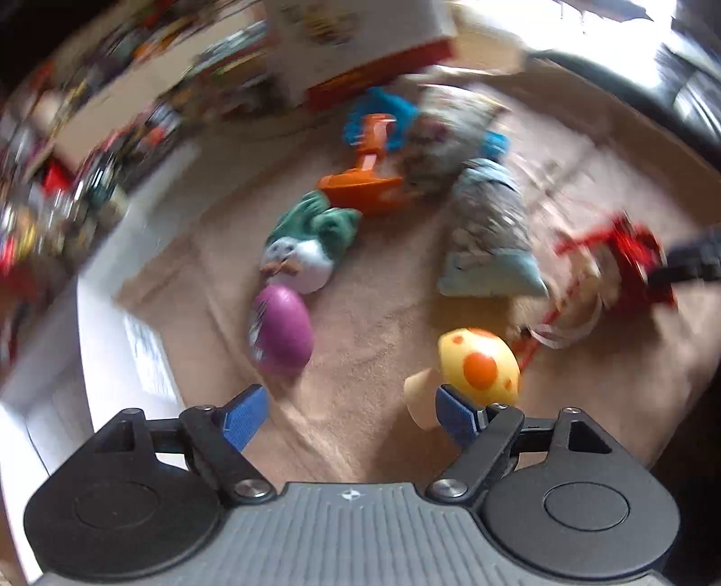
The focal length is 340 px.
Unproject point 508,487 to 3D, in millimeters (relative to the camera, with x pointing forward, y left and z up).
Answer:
(57, -31, -36)

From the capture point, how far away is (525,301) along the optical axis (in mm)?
238

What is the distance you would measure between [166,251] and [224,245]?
87 mm

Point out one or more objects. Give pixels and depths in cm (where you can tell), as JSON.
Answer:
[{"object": "yellow mushroom toy", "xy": [477, 365], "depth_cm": 17.0}, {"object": "clear herb sachet", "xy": [489, 235]}, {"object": "white-and-green plush", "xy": [306, 244], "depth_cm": 24.4}, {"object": "orange toy", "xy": [365, 176], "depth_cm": 28.5}, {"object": "purple egg", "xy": [281, 336], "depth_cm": 22.0}]

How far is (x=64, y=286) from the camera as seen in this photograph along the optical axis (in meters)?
0.396

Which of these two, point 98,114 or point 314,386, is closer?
point 314,386

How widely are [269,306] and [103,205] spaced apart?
40.0cm

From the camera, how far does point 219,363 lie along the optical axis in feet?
0.877

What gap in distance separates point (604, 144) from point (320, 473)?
1.480 feet

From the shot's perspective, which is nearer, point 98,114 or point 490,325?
point 490,325

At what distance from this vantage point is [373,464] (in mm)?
213

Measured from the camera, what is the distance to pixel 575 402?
19.7cm

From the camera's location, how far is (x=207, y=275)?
0.318 metres

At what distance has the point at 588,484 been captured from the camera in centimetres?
5.2

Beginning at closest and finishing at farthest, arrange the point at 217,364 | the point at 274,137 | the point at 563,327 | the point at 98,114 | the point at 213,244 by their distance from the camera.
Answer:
the point at 563,327 < the point at 217,364 < the point at 213,244 < the point at 274,137 < the point at 98,114

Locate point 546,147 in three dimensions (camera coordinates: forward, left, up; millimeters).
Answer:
(300, -213, 180)

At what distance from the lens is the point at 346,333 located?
10.06 inches

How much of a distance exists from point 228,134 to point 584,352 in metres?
0.537
